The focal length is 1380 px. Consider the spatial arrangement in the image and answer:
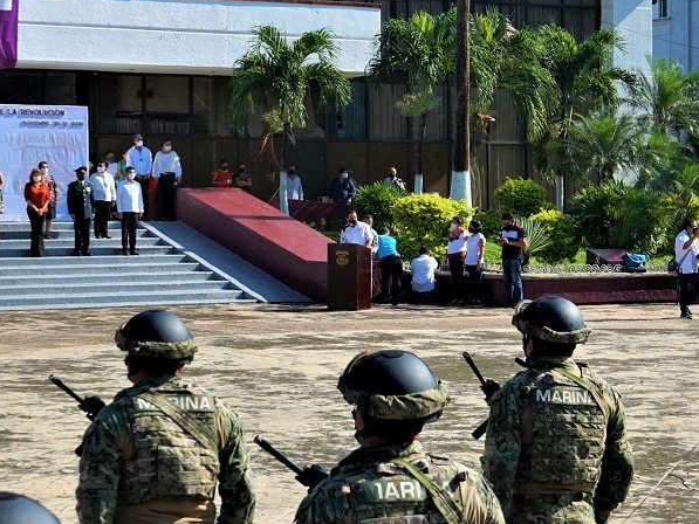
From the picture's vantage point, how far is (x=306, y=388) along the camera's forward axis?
1345cm

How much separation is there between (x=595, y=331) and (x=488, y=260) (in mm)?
7600

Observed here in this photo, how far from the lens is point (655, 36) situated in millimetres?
69854

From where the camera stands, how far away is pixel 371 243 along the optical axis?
2476 centimetres

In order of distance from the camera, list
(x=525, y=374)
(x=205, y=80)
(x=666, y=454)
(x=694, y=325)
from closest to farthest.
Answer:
(x=525, y=374)
(x=666, y=454)
(x=694, y=325)
(x=205, y=80)

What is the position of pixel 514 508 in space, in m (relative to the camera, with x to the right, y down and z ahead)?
(0.67, 1.01, 5.75)

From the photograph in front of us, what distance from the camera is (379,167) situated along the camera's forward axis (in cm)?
3737

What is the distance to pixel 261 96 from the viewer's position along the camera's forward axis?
99.6ft

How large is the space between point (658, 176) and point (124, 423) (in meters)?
24.5

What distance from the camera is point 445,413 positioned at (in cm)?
1244

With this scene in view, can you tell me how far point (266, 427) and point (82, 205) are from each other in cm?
1496

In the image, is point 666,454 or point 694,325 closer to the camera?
point 666,454

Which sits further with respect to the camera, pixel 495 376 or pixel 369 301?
pixel 369 301

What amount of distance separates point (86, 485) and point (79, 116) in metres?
24.8

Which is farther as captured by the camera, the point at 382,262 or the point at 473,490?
the point at 382,262

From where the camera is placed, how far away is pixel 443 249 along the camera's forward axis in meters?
26.6

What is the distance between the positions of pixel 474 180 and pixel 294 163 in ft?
19.2

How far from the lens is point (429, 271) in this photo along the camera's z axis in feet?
79.7

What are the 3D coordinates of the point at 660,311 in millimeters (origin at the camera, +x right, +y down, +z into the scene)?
(5162, 824, 23444)

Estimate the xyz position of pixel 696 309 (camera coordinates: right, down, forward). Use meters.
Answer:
(5.89, 0.81, 24.09)

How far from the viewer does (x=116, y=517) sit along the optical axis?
5.01 meters

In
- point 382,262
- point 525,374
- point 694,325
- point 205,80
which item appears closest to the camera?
point 525,374

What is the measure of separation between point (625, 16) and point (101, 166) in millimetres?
19763
